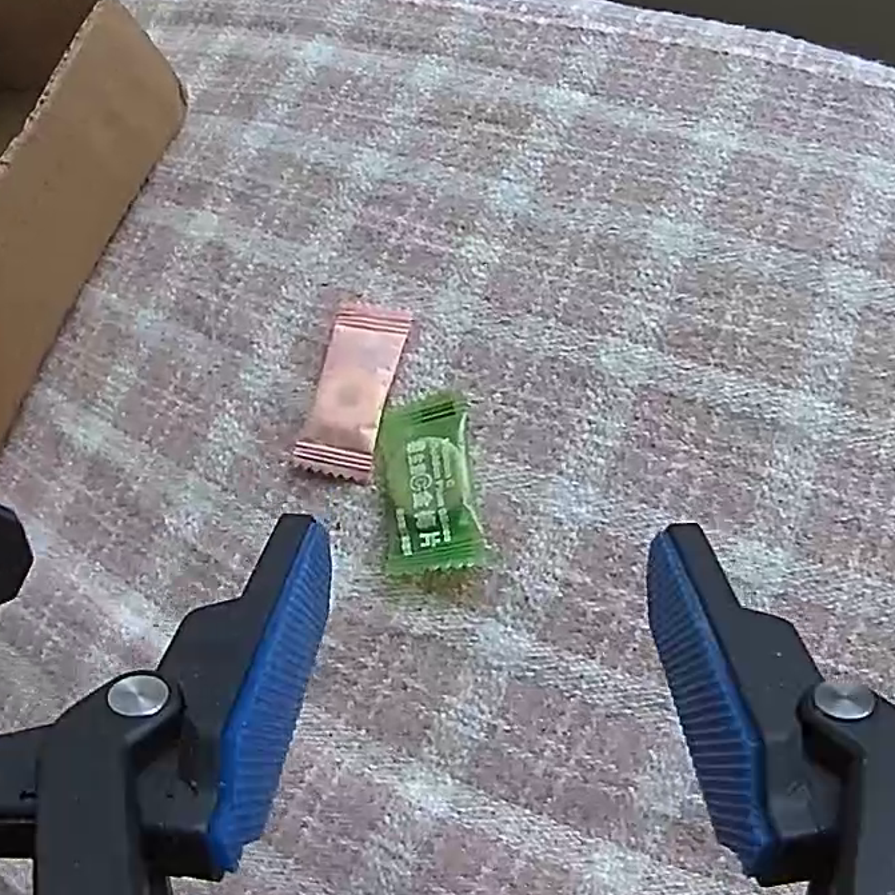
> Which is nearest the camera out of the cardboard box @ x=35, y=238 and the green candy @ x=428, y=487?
the green candy
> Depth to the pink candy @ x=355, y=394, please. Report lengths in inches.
around 8.5 inches
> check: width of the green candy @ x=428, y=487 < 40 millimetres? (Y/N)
Y
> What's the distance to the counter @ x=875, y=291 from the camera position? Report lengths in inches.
around 7.7 inches
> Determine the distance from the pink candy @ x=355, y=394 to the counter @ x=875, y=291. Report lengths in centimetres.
around 14.0 centimetres
